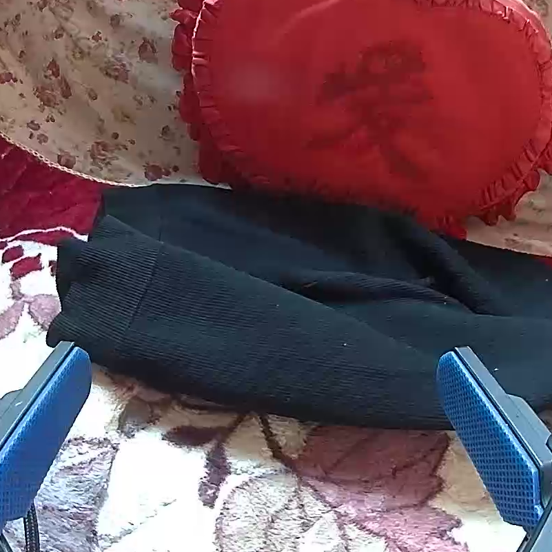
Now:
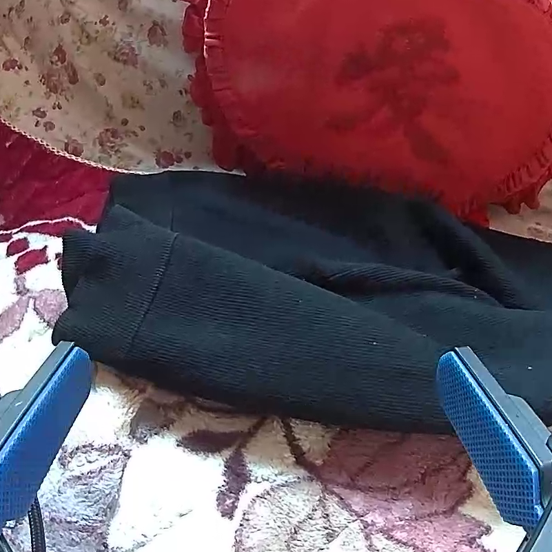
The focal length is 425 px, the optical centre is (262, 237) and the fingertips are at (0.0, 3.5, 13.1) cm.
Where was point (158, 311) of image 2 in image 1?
[146, 315]
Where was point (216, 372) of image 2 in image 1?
[204, 372]
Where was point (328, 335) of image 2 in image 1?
[309, 338]
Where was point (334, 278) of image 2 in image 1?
[311, 285]
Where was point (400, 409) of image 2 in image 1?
[381, 408]
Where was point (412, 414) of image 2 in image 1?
[396, 413]
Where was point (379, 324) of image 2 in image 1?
[356, 329]
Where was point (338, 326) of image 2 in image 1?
[317, 330]
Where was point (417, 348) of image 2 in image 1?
[393, 351]
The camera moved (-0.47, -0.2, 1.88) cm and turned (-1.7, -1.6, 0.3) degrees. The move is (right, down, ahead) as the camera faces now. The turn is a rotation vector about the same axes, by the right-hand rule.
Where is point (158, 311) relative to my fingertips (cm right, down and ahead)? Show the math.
Match in image 1: (146, 315)
Lens distortion: small
Without the rotation = (146, 315) rotated by (1.7, 1.6, -0.3) degrees = (160, 302)
Parallax in y = 302 - 311 = -9 px, too small to triangulate
Depth by eye ~ 21.6 cm
Right of the camera ~ -5.5 cm
Down from the camera ~ 3.9 cm
Offset = (right, down, depth) - fingertips = (-5.5, 3.9, 21.6) - (0.0, 3.5, 13.1) = (-5.5, 0.4, 8.5) cm
Would closing now pinch that exact spot? no
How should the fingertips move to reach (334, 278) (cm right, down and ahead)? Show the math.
Match in image 1: (311, 285)
Lens distortion: too large to triangulate
Depth by eye ~ 26.3 cm
Right of the camera = (x - centre x) * depth / focal length = (334 - 262) * 26.3 / 425 = 4.5 cm
Down from the camera = (y - centre y) * depth / focal length = (278 - 237) * 26.3 / 425 = 2.5 cm
Offset = (right, down, depth) - fingertips = (4.5, 2.5, 26.3) - (0.0, 3.5, 13.1) = (4.5, -1.0, 13.2) cm
Would closing now pinch that exact spot? no
